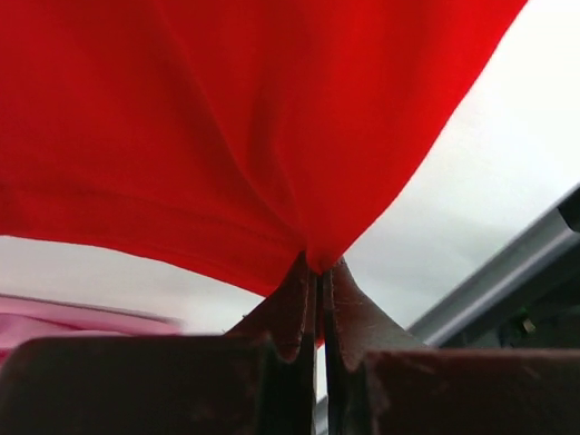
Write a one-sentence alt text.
A dark gripper pinches a bright red cloth above a white surface.
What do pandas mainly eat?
Bamboo
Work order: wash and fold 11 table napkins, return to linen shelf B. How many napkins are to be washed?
11 napkins
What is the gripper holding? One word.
Cloth
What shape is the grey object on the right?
A long, straight bar
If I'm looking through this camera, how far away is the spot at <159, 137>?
5.4 in.
